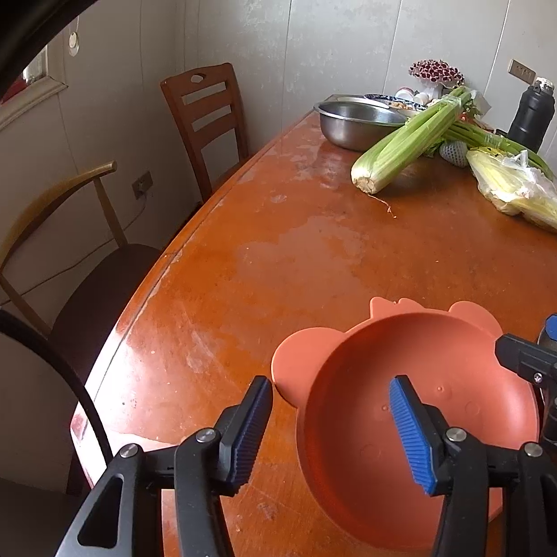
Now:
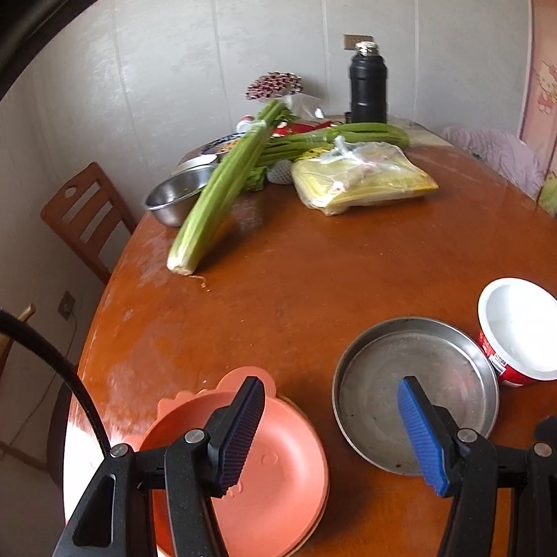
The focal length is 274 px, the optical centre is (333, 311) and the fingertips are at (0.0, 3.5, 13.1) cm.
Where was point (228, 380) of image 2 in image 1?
[460, 309]
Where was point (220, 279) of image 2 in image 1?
[406, 213]
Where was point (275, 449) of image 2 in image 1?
[481, 399]
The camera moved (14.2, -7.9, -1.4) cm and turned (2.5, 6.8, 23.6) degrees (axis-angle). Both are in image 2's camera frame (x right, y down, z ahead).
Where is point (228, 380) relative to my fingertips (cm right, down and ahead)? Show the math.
Match in image 1: (460, 309)
Lens distortion: too large to triangulate
Depth by eye ≈ 19.8 cm
Right of the camera ≈ -8.2 cm
Down from the camera ≈ 5.4 cm
From the fingertips = (right, down, depth) - fingertips = (-8.2, 5.4, 19.8) - (0.0, 3.5, 13.1) = (-8.2, 1.9, 6.7) cm
If I closed now, would that point be between the fingertips? no
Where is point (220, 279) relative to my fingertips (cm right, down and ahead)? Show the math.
Match in image 1: (406, 213)
Lens distortion: too large to triangulate
Depth by eye ≈ 32.3 cm
Right of the camera ≈ -14.2 cm
Down from the camera ≈ -4.0 cm
From the fingertips = (right, down, depth) - fingertips = (-14.2, -4.0, 32.3) - (0.0, 3.5, 13.1) = (-14.2, -7.5, 19.2) cm
If I closed now, would that point be between the fingertips? no
